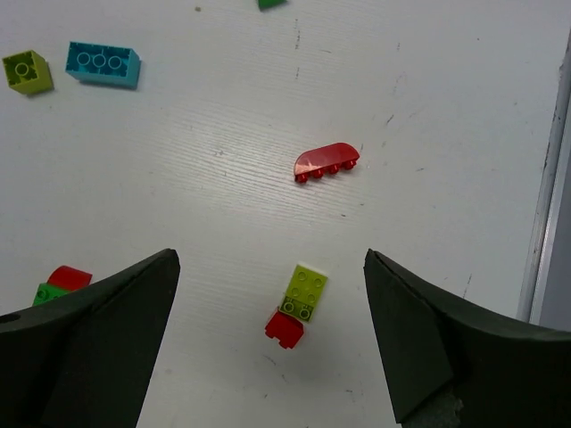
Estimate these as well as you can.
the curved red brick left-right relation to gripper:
right
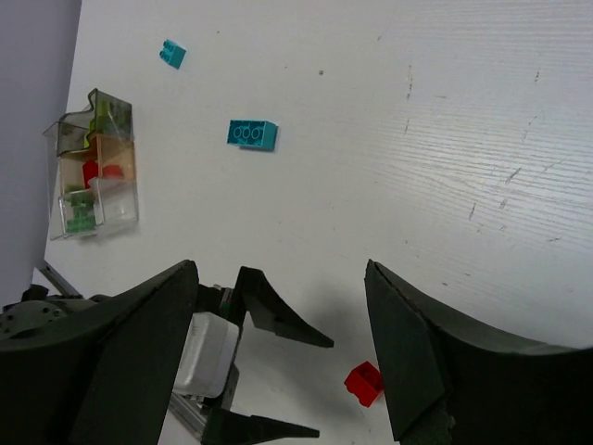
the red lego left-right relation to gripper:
right
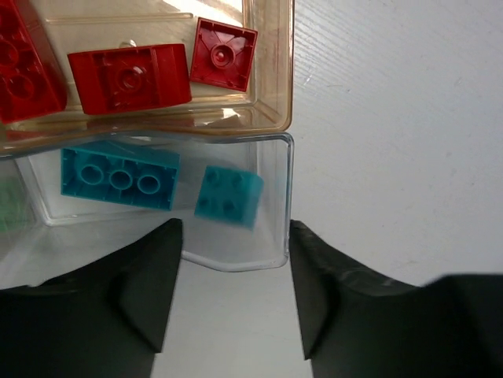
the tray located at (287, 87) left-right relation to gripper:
right
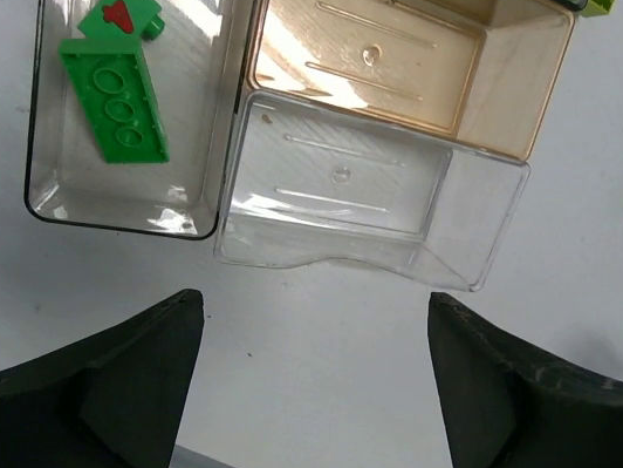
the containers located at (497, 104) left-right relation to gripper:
right
